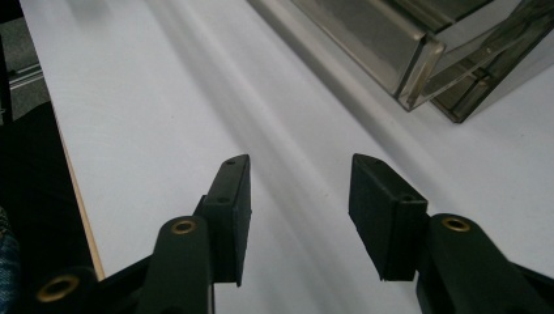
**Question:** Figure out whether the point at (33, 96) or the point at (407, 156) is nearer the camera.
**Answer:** The point at (407, 156)

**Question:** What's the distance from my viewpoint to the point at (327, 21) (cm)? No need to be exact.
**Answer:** 12 cm

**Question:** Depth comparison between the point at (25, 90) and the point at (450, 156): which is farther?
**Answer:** The point at (25, 90)

